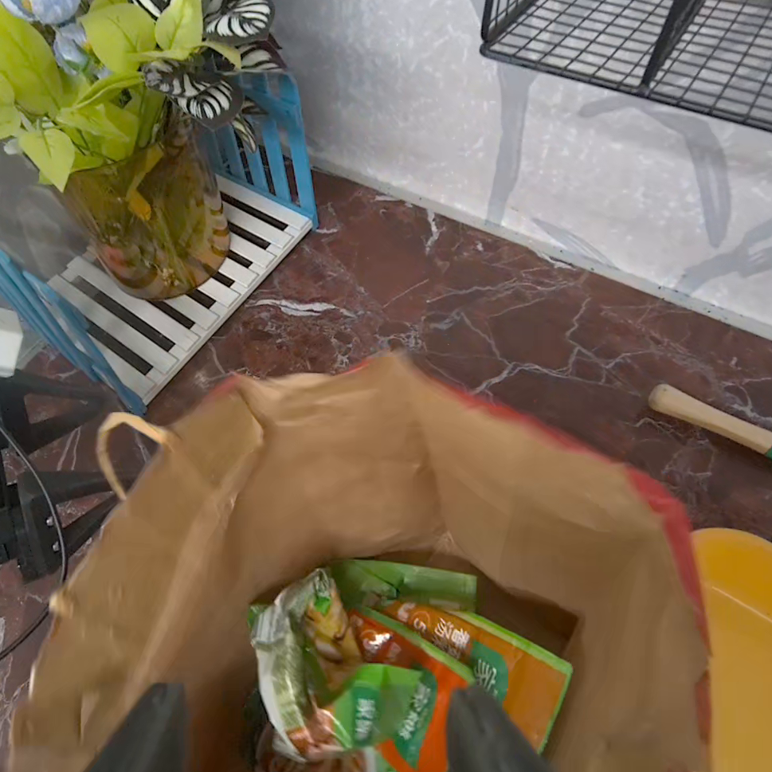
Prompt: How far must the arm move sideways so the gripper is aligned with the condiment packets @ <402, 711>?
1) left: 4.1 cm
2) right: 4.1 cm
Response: 2

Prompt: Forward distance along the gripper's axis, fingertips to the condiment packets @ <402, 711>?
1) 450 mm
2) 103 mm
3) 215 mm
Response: 2

